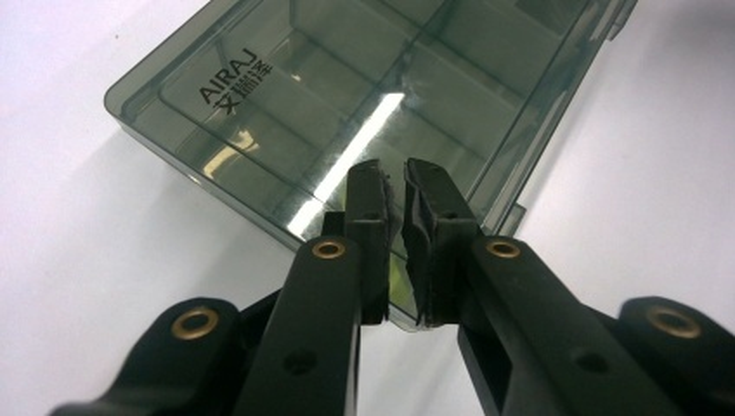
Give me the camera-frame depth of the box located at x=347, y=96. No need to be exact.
0.19 metres
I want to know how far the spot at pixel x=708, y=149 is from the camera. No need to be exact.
0.23 metres
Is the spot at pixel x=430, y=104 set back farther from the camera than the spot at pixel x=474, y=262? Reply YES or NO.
YES
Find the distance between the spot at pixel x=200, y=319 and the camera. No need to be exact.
0.06 metres
